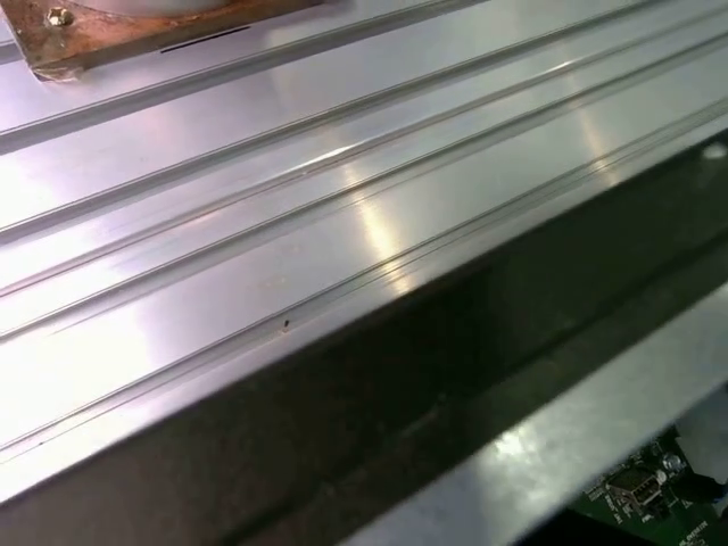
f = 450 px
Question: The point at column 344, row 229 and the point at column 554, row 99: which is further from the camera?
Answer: point at column 554, row 99

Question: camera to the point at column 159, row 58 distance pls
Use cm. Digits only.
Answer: 21.1

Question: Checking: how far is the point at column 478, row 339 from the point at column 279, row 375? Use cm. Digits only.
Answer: 9.0

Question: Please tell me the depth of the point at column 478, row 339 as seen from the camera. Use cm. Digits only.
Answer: 20.5

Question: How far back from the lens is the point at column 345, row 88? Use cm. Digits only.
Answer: 23.1

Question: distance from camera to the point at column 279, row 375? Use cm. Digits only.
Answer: 18.9

